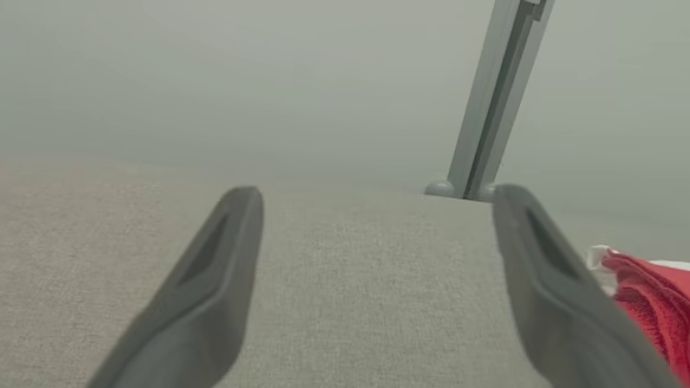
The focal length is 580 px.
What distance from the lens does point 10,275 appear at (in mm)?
309

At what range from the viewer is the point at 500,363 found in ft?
0.981

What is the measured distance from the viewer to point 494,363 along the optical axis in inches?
11.76

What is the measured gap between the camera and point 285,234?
1.245ft

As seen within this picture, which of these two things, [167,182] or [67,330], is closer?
[67,330]

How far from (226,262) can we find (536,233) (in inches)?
1.86

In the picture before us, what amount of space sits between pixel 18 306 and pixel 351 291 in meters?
0.162

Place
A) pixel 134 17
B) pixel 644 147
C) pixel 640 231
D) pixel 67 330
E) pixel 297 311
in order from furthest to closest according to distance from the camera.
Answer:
pixel 644 147, pixel 134 17, pixel 640 231, pixel 297 311, pixel 67 330

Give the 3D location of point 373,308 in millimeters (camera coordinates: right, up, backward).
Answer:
(16, -61, -322)

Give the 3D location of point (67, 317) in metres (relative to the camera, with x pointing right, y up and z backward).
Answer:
(-0.127, -0.056, -0.287)

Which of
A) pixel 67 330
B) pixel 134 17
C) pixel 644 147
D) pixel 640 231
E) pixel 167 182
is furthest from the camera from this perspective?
pixel 644 147

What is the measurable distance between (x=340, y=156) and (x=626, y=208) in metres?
0.405

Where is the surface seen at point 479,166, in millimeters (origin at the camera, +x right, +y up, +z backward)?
(178, 36, -764)

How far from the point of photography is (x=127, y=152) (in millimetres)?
711

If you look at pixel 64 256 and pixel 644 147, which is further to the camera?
pixel 644 147

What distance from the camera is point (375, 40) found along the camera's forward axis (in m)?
0.658

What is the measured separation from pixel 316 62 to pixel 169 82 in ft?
0.549

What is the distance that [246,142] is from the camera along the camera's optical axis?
2.345ft

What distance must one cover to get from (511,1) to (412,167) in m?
0.238

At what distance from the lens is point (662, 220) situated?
80.5cm

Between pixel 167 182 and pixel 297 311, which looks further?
pixel 167 182

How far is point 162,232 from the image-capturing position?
0.359 meters

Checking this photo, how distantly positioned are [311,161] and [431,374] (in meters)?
0.472
